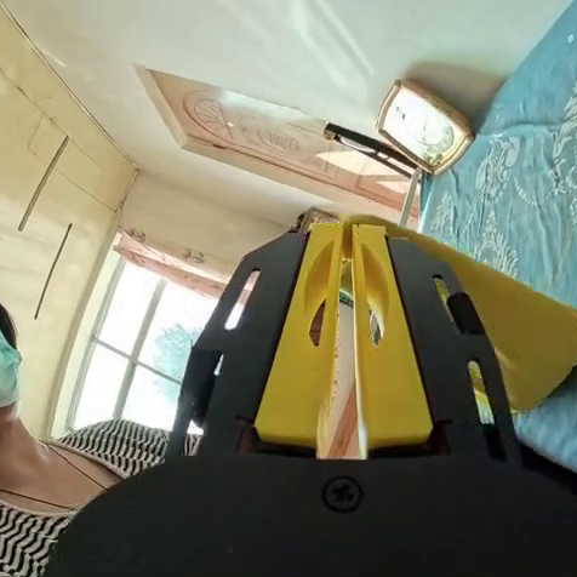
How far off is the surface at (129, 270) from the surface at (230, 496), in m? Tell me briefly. Roughly 4.7 m.
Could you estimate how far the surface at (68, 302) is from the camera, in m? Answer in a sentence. The surface at (68, 302) sits about 3.8 m away.
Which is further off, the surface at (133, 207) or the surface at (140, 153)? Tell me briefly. the surface at (133, 207)
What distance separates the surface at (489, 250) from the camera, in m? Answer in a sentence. It's roughly 0.8 m from the lens.
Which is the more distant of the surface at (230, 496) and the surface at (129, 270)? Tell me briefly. the surface at (129, 270)
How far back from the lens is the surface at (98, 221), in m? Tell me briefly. Around 3.8 m.
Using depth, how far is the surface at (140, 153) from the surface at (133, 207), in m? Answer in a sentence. They're about 0.8 m apart.
